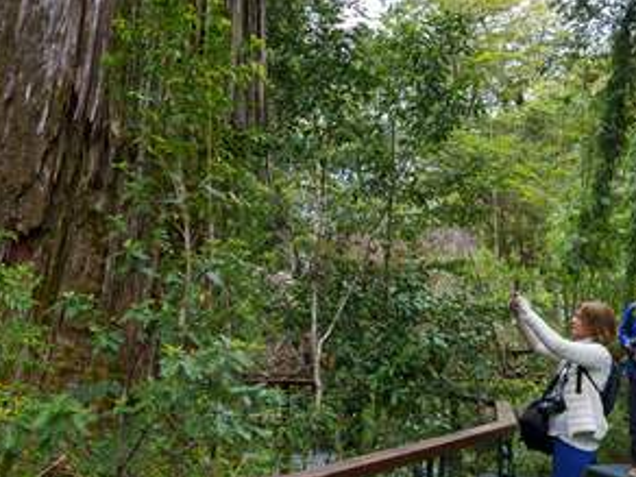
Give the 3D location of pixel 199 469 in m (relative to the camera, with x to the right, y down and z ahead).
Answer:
(-0.37, 0.72, 2.98)

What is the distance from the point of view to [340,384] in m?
4.99

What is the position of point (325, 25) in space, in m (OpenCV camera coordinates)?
(0.05, -1.32, 5.87)

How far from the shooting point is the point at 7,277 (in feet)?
8.03

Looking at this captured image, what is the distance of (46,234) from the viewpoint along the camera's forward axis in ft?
11.9

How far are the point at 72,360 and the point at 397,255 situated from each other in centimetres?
232

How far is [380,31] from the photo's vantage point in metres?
5.55

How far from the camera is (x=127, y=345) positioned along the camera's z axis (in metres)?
3.56

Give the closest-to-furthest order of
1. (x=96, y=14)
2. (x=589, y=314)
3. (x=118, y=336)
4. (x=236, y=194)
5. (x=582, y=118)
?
(x=118, y=336)
(x=236, y=194)
(x=96, y=14)
(x=589, y=314)
(x=582, y=118)

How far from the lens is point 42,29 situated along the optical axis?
3799 millimetres

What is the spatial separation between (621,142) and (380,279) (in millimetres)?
6537

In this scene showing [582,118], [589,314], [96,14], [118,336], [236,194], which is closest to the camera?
[118,336]

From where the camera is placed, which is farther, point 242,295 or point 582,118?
point 582,118

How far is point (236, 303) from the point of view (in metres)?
2.95

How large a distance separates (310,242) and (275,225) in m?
0.25

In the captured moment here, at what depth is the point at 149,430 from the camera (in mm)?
2568

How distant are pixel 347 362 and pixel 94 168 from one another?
1.87m

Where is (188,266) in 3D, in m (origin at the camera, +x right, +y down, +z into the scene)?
(-0.39, 0.08, 2.85)

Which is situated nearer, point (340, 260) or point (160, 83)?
point (160, 83)

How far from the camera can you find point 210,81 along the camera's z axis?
2964mm

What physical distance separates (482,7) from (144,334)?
1757 centimetres

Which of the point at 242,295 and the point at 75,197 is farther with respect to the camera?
the point at 75,197

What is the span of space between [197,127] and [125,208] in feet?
2.71
